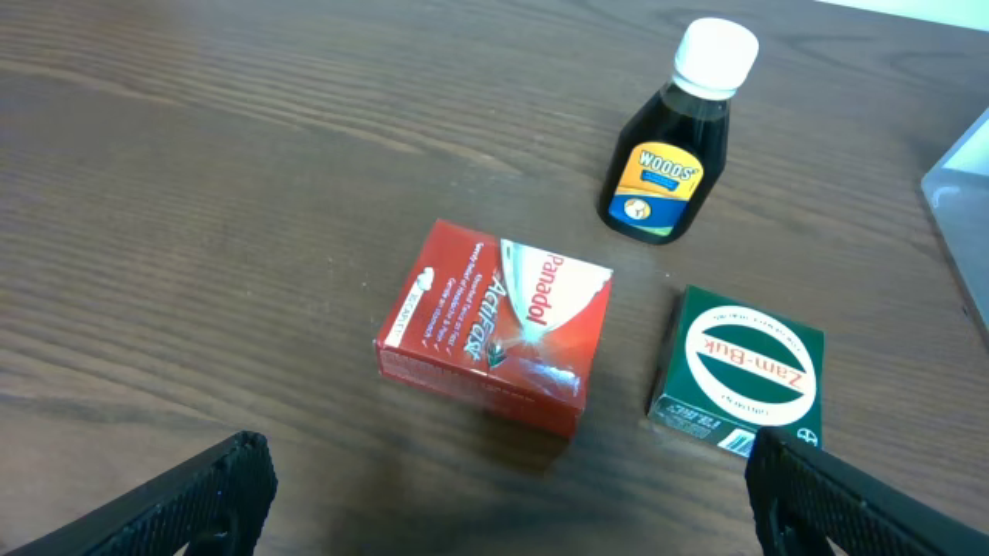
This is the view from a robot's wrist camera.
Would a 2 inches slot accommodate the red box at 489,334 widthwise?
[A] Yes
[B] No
B
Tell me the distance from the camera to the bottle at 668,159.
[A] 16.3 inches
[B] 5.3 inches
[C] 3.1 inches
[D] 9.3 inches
D
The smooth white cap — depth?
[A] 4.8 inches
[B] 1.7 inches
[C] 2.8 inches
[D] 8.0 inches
D
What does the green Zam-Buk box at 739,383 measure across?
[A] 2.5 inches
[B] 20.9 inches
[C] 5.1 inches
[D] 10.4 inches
A
